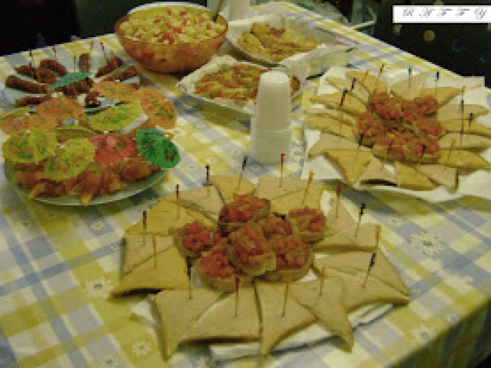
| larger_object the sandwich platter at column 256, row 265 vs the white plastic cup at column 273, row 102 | sandwich platter |
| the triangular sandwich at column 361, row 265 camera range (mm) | 1007 |
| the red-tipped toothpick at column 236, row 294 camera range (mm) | 939 |
